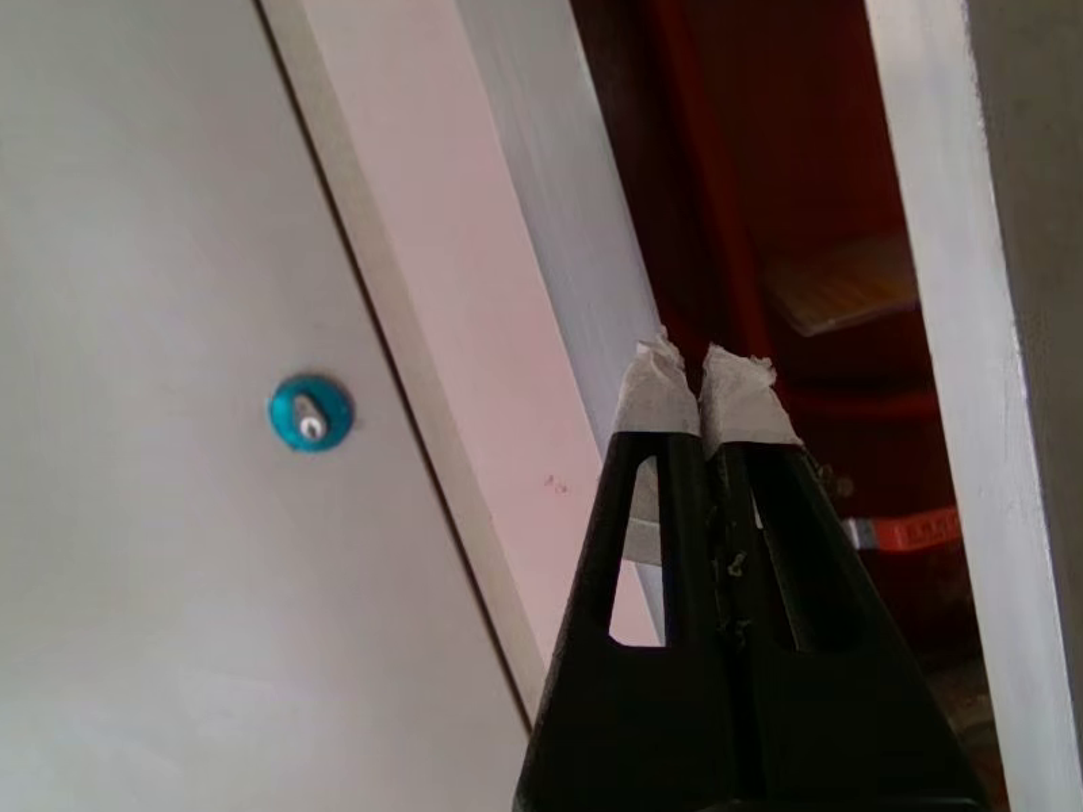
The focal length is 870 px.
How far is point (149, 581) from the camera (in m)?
0.57
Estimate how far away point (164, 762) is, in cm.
59.8
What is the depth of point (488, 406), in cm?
52.3
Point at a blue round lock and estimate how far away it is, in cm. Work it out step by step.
Position in the image: (307, 403)
Edge pixels: (270, 413), (352, 413)
Apparent size = 352 - 270 = 82 px
Real size ≈ 5.1 cm
Distance = focal length × real size / apparent size = 870 × 5.1 / 82 = 54.1 cm
